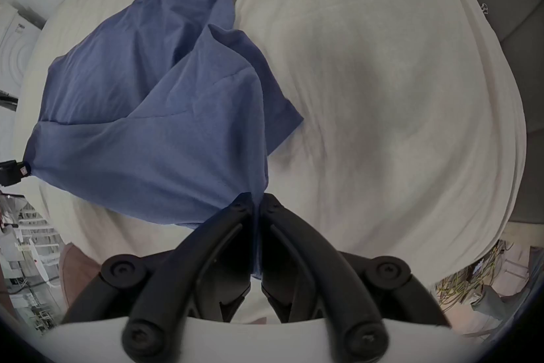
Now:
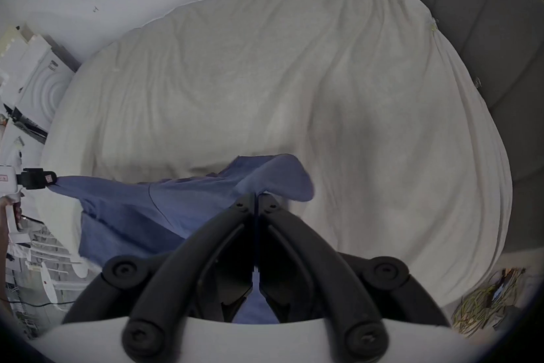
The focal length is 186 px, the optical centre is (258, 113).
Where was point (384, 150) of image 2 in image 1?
[379, 50]
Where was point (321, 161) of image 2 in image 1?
[291, 57]
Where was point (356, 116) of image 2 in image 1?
[338, 7]
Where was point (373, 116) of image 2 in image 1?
[362, 8]
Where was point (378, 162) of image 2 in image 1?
[373, 63]
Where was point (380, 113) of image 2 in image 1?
[371, 7]
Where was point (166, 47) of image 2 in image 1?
out of view
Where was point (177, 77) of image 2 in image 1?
out of view
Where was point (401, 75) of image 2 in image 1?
out of view
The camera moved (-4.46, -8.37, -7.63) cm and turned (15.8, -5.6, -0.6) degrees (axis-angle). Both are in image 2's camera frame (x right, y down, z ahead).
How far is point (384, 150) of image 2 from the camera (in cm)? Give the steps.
Match in image 1: (379, 50)
Lens distortion: too large to triangulate
Estimated depth ≈ 25.7 cm
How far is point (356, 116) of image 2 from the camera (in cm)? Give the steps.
Match in image 1: (338, 7)
Lens distortion: too large to triangulate
Estimated depth ≈ 29.8 cm
